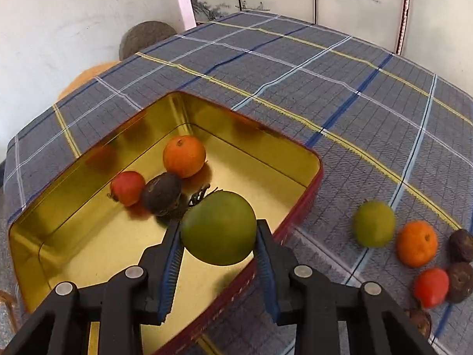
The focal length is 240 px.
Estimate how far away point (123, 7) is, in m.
1.259
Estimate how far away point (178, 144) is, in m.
0.213
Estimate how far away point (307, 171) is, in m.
0.179
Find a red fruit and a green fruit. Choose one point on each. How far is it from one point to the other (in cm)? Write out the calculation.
Red fruit: pixel (127, 184), depth ~ 19.9 cm
Green fruit: pixel (218, 230), depth ~ 10.0 cm
Gap in the image plane ~ 8.0 cm
Depth gap = 19.9 - 10.0 = 9.9 cm
Straight-line distance = sqrt(gap in the image plane**2 + depth gap**2) = sqrt(8.0**2 + 9.9**2) = 12.7 cm
